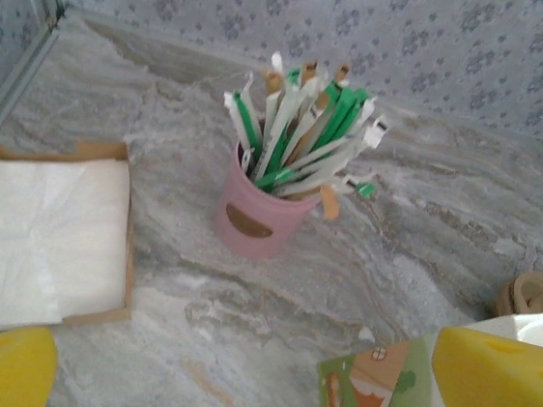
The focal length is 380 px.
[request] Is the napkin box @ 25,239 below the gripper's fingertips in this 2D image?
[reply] no
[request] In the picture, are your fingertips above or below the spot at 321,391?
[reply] above
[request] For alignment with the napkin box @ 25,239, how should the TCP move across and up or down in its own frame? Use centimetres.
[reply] 24.0 cm left and 14.0 cm down
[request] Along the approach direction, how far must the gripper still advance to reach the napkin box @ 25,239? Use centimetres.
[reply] 28.8 cm
